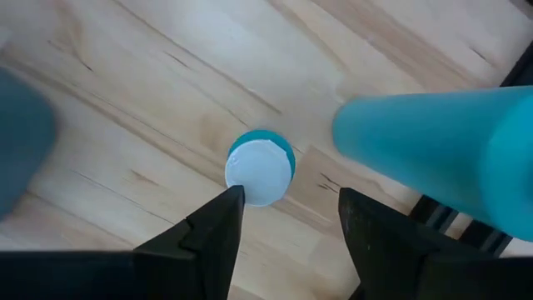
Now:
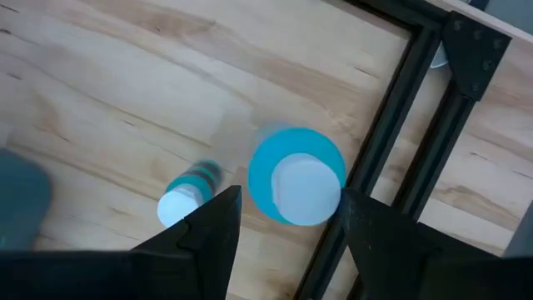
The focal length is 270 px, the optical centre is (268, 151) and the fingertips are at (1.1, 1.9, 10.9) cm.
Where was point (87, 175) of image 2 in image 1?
[108, 121]
